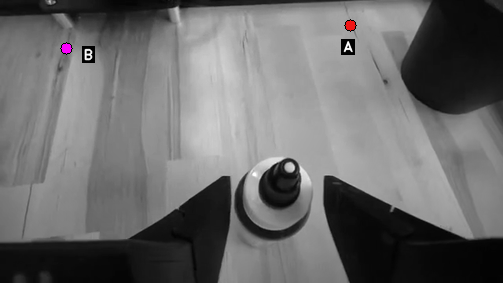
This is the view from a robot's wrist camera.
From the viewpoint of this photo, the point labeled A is 27.3 cm away.
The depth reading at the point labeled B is 24.1 cm.
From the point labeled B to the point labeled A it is 28.7 cm.
